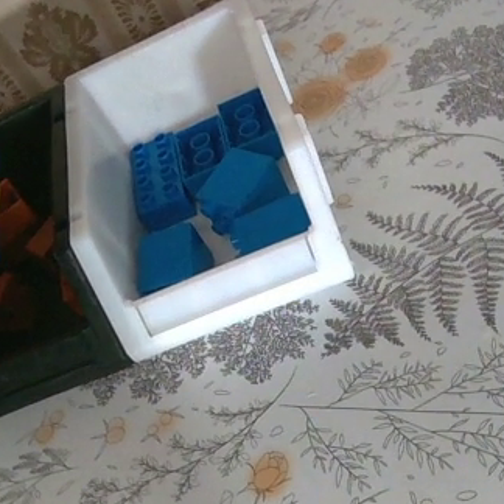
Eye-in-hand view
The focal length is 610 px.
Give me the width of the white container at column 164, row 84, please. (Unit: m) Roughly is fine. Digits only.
0.12

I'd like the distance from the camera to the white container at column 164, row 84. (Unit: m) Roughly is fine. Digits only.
0.37

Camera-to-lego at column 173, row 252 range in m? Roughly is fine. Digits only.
0.33

